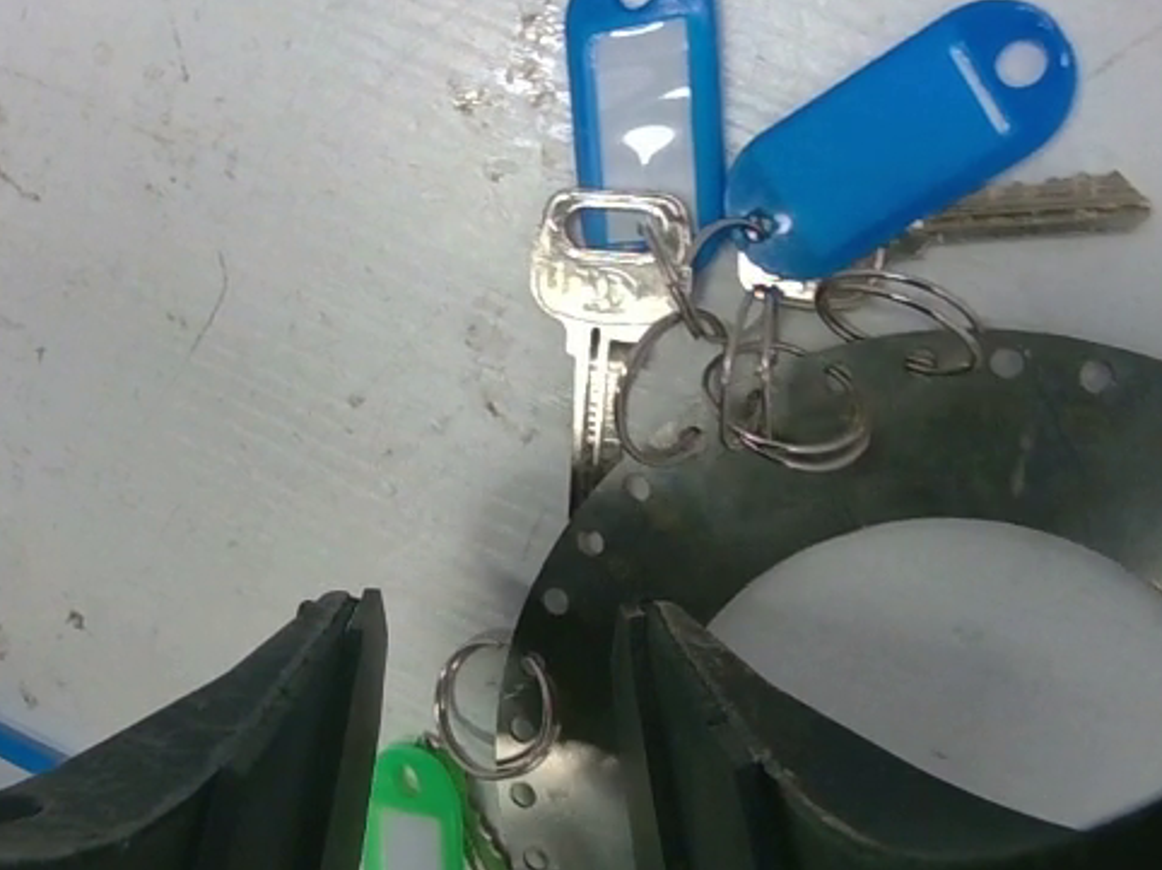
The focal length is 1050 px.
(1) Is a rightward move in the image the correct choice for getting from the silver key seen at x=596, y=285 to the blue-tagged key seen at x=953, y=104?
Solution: Yes.
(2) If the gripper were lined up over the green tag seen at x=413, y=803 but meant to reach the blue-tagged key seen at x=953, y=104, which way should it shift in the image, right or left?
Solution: Right.
